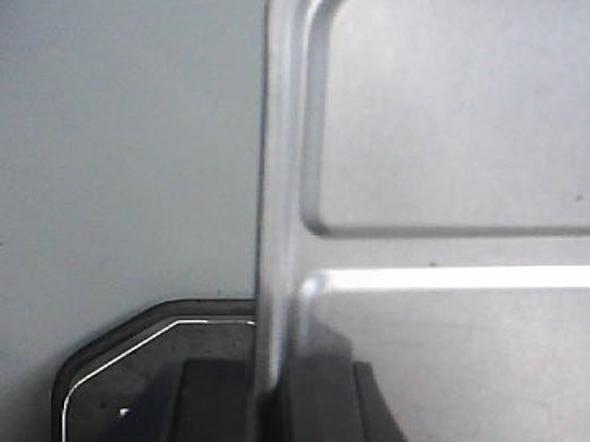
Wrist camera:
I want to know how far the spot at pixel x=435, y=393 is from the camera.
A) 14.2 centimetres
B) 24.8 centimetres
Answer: A
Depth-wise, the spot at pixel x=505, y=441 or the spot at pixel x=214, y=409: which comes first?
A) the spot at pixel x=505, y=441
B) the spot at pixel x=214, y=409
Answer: B
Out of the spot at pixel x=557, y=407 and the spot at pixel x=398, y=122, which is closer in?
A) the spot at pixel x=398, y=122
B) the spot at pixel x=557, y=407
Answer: A
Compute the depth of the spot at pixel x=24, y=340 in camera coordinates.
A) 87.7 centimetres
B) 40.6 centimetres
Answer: A
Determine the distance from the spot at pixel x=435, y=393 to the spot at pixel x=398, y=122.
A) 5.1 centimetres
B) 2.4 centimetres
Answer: A
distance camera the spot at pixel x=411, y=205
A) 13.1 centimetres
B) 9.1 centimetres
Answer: A
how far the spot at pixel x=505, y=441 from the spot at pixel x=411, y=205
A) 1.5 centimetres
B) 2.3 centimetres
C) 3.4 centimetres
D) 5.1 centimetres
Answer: D
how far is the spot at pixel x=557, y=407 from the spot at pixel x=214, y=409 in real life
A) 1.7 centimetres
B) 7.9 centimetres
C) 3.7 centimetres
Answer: B
